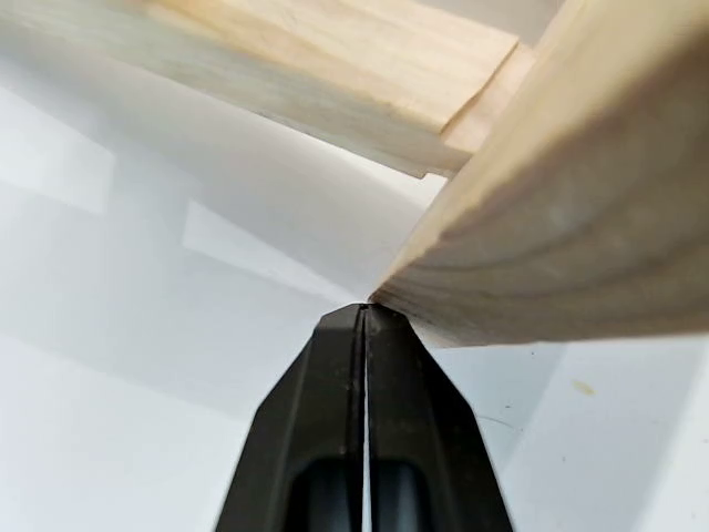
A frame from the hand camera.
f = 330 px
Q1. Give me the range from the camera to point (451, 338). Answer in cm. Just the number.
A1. 9.5

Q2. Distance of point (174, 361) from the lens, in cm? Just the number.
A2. 11.2

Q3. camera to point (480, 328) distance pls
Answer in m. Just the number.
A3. 0.078

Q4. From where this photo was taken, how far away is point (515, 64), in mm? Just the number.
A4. 65

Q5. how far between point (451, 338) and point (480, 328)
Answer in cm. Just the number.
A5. 1.8

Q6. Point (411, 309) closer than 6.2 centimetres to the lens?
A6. No.

